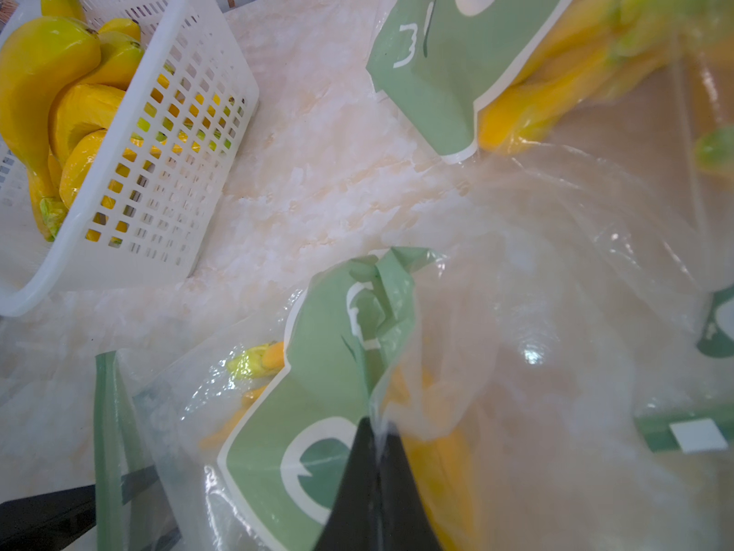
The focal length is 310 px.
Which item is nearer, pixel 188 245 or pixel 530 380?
pixel 530 380

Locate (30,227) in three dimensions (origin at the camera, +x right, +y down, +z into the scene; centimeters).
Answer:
(-45.4, -6.0, 43.7)

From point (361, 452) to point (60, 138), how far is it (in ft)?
1.299

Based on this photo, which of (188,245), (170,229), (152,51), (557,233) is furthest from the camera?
(188,245)

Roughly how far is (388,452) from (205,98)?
0.890 ft

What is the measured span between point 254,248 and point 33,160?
0.820 ft

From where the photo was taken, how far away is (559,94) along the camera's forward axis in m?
0.125

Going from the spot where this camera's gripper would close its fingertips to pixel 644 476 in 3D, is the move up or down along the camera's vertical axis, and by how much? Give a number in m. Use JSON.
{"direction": "down", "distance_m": 0.034}

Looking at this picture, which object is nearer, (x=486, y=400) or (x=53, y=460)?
(x=486, y=400)

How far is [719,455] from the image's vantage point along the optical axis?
0.123 metres

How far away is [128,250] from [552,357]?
27.4cm

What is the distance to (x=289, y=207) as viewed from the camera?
0.834ft

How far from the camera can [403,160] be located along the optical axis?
0.219 meters

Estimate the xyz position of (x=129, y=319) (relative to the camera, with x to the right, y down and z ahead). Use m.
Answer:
(-0.224, 0.039, 0.305)

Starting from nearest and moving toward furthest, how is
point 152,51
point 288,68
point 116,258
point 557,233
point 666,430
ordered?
1. point 666,430
2. point 557,233
3. point 152,51
4. point 116,258
5. point 288,68

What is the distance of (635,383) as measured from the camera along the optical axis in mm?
139

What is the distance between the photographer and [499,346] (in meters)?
0.166

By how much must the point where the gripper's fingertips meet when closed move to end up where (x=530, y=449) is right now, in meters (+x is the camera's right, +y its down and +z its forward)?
(0.075, 0.033, 0.054)

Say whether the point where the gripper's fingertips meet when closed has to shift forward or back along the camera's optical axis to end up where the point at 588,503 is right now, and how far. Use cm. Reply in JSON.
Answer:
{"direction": "forward", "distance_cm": 4.0}

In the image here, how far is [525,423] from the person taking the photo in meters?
0.154

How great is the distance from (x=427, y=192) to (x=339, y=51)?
165 mm

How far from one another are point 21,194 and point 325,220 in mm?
537

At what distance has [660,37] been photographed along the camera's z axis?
0.087 meters

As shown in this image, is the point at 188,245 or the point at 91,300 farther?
the point at 91,300

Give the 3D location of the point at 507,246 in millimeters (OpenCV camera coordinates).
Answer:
(83, -16, 176)

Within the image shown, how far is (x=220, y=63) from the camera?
9.80 inches

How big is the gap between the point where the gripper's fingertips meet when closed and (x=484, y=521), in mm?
100
